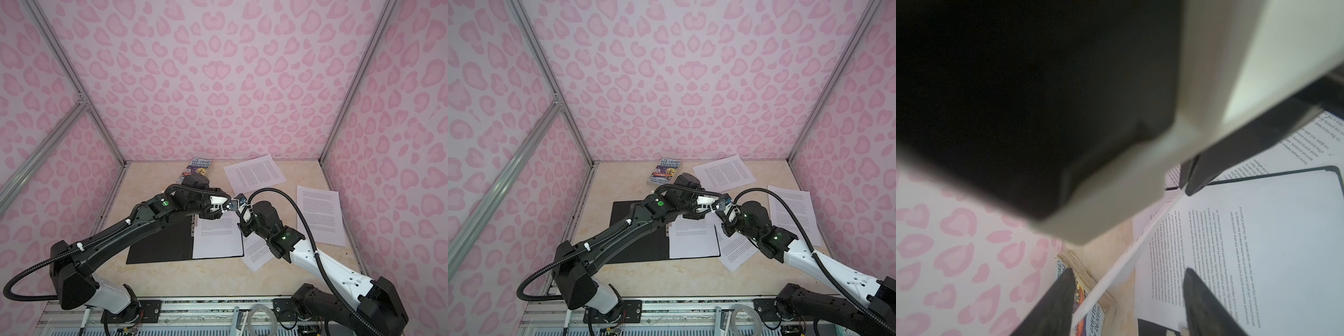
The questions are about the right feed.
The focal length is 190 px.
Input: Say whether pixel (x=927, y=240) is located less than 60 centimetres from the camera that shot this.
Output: yes
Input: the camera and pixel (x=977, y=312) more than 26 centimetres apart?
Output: yes
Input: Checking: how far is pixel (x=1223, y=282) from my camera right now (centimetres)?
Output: 26.4 centimetres
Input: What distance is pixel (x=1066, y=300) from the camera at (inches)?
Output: 3.1 inches
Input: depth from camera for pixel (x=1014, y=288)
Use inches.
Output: 19.1 inches
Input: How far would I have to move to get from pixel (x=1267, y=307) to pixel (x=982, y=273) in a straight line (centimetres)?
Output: 54.7 centimetres
